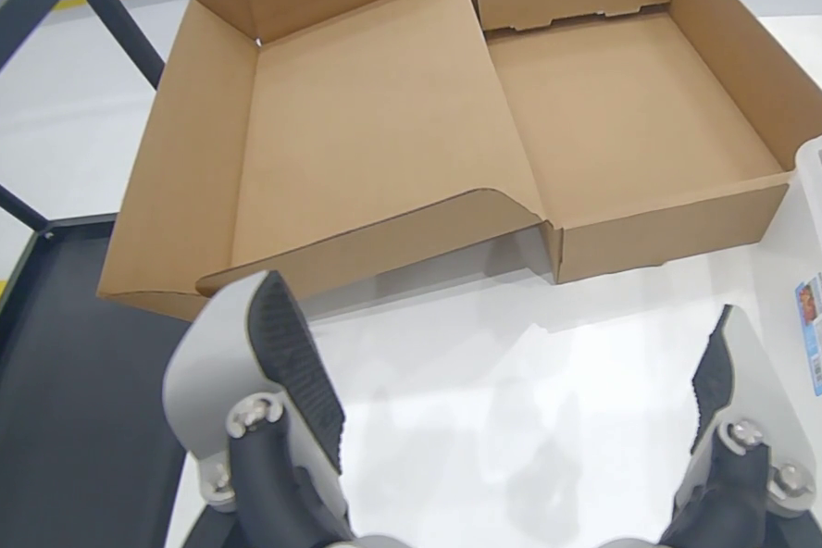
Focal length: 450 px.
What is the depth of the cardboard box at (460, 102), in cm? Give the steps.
Actual span ~ 43.9 cm
Edges: (144, 133), (800, 69)
Apparent span = sqrt((800 - 144)**2 + (133 - 69)**2) = 659 px
Distance from the camera = focal length * actual span / apparent span = 450 * 43.9 / 659 = 30.0 cm
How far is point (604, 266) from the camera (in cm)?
28.3
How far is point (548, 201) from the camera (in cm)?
33.1
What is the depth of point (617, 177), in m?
0.34
